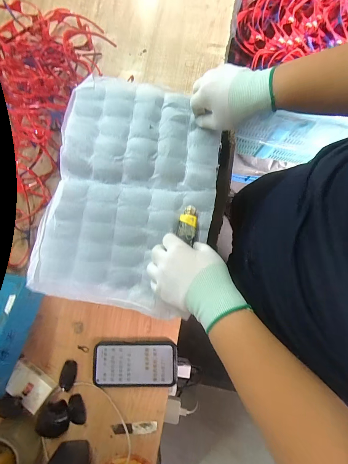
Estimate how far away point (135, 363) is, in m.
0.468
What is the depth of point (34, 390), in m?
0.455
